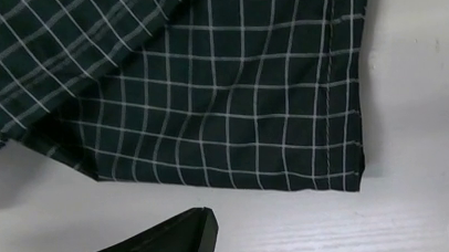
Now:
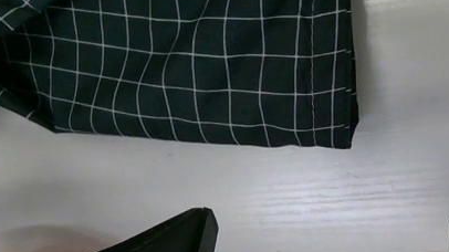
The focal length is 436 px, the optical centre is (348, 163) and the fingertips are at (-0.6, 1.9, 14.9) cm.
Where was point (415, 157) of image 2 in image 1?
[413, 198]
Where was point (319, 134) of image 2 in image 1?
[333, 180]
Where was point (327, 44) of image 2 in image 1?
[340, 106]
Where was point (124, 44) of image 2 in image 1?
[165, 106]
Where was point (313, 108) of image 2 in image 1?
[328, 158]
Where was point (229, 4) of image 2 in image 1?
[259, 76]
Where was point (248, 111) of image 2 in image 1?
[273, 161]
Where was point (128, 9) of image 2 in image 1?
[171, 77]
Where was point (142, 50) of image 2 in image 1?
[181, 111]
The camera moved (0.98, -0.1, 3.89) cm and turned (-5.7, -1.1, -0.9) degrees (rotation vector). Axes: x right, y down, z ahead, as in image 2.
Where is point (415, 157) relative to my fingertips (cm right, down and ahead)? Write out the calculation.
In image 1: (413, 198)
Lens distortion: small
Corrected for the turn = (413, 198) rotated by (5.7, 1.1, 0.9) degrees = (421, 156)
Parallax in x = 421 − 415 = 6 px, too small to triangulate
Depth ≈ 21.6 cm
Right of the camera = (x − centre x) × depth ÷ focal length = (415 − 348) × 21.6 ÷ 436 = 3.3 cm
Down from the camera = (y − centre y) × depth ÷ focal length = (157 − 163) × 21.6 ÷ 436 = -0.3 cm
From the fingertips = (right, down, depth) − fingertips = (3.3, -0.3, 21.6) − (-0.6, 1.9, 14.9) = (3.9, -2.2, 6.7) cm
Would closing now pinch that exact spot? no
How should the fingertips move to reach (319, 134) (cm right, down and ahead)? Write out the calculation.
In image 1: (333, 180)
Lens distortion: small
Corrected for the turn = (333, 180) rotated by (5.7, 1.1, 0.9) degrees = (341, 136)
Parallax in x = 341 − 319 = 22 px
Pixels from centre = 341 − 348 = -7 px
Depth = (focal length × move right − pixels from centre × move ahead) ÷ parallax = (436 × 0.98 − (-7) × 3.89) ÷ 22 = (427.28 − (-27.23)) ÷ 22 = 454.51 ÷ 22 = 20.7 cm
Right of the camera = (x − centre x) × depth ÷ focal length = (319 − 348) × 20.7 ÷ 436 = -1.4 cm
Down from the camera = (y − centre y) × depth ÷ focal length = (134 − 163) × 20.7 ÷ 436 = -1.4 cm
From the fingertips = (right, down, depth) − fingertips = (-1.4, -1.4, 20.7) − (-0.6, 1.9, 14.9) = (-0.8, -3.3, 5.8) cm
Would closing now pinch that exact spot? no
